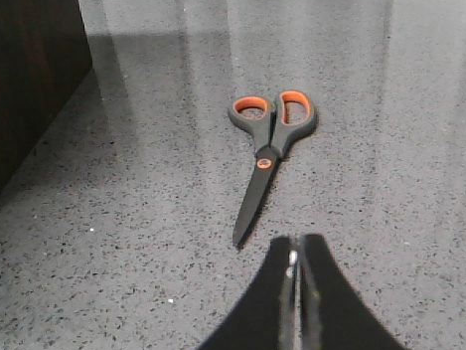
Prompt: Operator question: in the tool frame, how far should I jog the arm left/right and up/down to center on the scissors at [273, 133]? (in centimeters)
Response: 1.8 cm left; 6.9 cm down

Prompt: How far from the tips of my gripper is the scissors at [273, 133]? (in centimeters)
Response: approx. 29.4 cm

